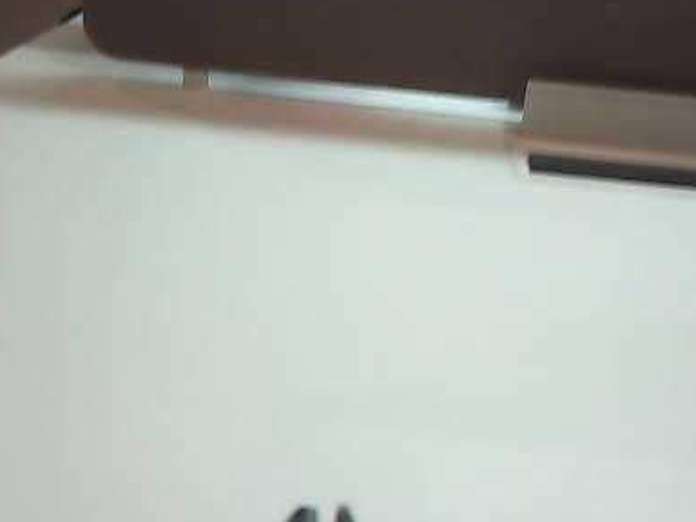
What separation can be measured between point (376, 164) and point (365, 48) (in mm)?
153

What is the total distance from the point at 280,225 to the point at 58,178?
0.166m

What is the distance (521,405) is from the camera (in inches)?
15.78

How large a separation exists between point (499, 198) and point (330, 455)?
0.313m

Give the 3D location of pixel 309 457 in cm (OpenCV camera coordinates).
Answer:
(-1.6, 8.4, 36.0)

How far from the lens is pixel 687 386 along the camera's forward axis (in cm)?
42.3

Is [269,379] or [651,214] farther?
[651,214]

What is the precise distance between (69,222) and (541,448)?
32.8cm

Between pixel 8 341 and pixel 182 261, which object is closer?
pixel 8 341

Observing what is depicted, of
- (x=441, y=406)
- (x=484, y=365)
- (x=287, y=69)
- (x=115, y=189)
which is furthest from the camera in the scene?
(x=287, y=69)

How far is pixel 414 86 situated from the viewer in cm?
77.2

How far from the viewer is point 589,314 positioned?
48.1cm

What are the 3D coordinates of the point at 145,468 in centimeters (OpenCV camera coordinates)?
(-8.2, 8.4, 34.9)

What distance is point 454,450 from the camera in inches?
14.52

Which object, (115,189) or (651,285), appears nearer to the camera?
(651,285)

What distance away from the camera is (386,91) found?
78.8cm

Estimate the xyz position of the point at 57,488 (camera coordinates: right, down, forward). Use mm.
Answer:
(-113, 88, 338)

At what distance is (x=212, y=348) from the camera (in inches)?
16.73

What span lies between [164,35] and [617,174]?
1.431 ft

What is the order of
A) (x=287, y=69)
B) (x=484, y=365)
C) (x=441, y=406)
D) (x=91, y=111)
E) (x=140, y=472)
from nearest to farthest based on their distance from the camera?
(x=140, y=472) → (x=441, y=406) → (x=484, y=365) → (x=91, y=111) → (x=287, y=69)

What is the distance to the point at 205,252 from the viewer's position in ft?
1.685

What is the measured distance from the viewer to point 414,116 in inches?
30.55

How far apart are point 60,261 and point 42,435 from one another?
153mm
